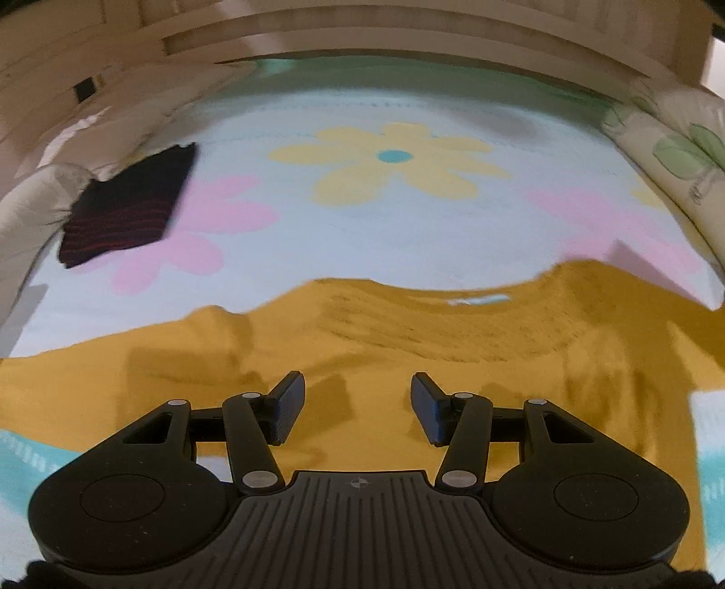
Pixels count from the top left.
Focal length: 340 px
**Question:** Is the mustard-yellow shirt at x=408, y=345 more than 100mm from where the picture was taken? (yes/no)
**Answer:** yes

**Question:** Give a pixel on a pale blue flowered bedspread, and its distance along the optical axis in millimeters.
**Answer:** x=363, y=226, 349mm

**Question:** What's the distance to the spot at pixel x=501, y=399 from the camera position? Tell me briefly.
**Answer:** Approximately 222mm.

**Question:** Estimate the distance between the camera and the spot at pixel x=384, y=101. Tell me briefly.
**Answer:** It's roughly 577mm from the lens.

